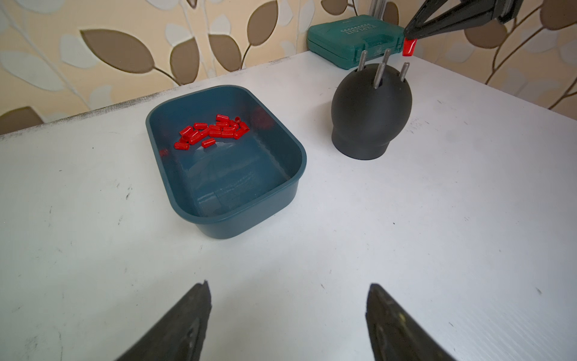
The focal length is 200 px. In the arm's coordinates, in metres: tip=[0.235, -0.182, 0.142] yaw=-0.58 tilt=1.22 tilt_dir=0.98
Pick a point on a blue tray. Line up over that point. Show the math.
Blue tray: pixel (229, 183)
Where the gripper would land: (284, 337)
Offset right in the image ≈ -0.086 m
Offset up in the image ≈ 0.175 m
Image right, in the arm's axes = (cos(yaw), sin(yaw)) = (cos(-0.58), sin(-0.58)) = (0.836, -0.548)
Image up, in the arm's axes = (-sin(yaw), cos(yaw)) = (0.548, 0.836)
Move = offset right * image right + offset up * image up = -0.086 * (0.836, -0.548) + 0.175 * (0.548, 0.836) = (0.024, 0.193) m
Target = tip + move = (0.235, -0.182) + (0.024, 0.193) = (0.259, 0.011) m
Distance to move = sqrt(0.024^2 + 0.193^2) = 0.194 m
Already lined up (within 0.02 m)? 0.194 >= 0.02, so no
